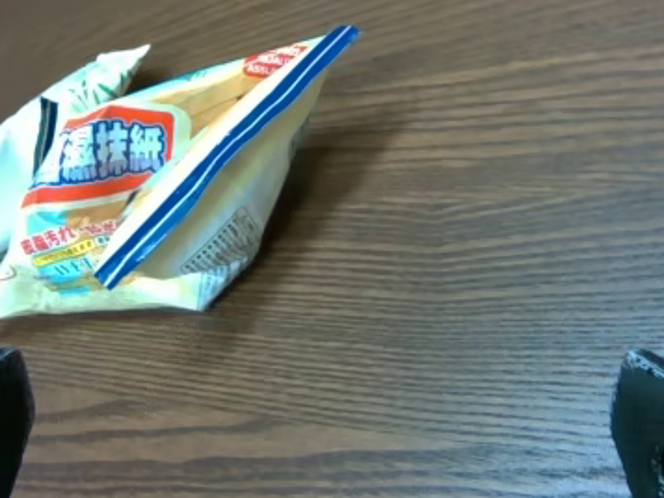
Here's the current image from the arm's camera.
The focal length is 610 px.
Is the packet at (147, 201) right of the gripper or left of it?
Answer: Should be left.
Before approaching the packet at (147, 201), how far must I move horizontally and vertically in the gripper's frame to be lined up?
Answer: Shift 63 millimeters left and 34 millimeters down.
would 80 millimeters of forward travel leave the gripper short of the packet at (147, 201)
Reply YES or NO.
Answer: YES
